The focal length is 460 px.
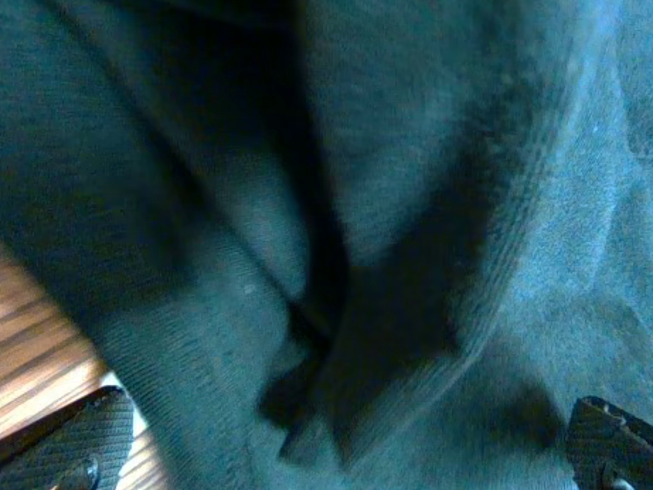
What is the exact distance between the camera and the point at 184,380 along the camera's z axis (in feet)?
0.374

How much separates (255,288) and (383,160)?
4.9cm

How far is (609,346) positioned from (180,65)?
165mm

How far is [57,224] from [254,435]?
73 mm

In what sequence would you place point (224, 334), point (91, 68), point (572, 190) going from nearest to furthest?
point (91, 68) < point (224, 334) < point (572, 190)

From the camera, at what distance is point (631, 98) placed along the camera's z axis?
0.493ft

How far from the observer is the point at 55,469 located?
0.075 m

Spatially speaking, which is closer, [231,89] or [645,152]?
[231,89]

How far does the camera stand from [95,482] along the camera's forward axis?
3.38 inches

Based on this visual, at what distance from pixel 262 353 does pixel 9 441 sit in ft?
0.200

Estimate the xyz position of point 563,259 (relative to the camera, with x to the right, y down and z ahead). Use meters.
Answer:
(0.082, 0.005, 0.153)

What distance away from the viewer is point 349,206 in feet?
0.317

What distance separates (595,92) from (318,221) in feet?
0.330

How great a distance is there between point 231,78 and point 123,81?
0.022 meters

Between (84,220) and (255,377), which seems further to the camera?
(255,377)

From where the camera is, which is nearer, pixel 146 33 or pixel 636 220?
pixel 146 33

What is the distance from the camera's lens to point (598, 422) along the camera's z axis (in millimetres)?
81

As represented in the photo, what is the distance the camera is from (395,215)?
0.094 m

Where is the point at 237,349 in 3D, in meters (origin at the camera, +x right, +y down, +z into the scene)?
(-0.023, 0.027, 0.119)

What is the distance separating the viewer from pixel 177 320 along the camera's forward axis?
0.110 metres

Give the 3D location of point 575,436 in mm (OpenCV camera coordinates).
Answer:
(51, 39, 90)

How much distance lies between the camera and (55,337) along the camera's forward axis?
0.350ft

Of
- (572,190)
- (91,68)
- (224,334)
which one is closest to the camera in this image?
(91,68)
